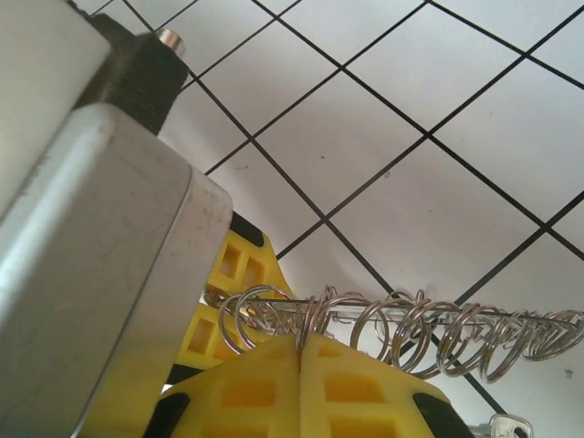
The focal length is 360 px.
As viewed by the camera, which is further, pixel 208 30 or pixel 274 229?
pixel 208 30

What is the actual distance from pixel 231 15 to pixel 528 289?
14.26 inches

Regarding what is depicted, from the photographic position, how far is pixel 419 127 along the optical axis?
272 millimetres

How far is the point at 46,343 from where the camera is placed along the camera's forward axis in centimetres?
3.6

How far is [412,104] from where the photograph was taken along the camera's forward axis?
0.281 m

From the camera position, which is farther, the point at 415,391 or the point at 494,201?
the point at 494,201

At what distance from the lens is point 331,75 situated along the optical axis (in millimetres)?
313

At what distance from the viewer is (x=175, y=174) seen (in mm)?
48

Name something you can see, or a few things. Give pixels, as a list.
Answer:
- keyring (438, 333)

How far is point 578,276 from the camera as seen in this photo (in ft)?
0.693

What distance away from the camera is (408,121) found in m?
0.276

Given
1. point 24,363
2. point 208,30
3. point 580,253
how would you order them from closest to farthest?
point 24,363 < point 580,253 < point 208,30

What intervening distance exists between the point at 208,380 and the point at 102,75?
5.5 cm

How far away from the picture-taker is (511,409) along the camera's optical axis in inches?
7.70

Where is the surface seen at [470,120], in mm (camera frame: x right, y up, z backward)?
(132, 75, -264)

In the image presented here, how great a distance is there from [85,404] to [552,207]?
0.270m

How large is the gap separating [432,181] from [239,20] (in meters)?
0.259

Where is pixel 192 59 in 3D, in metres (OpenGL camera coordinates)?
(-0.100, 0.164, -0.360)
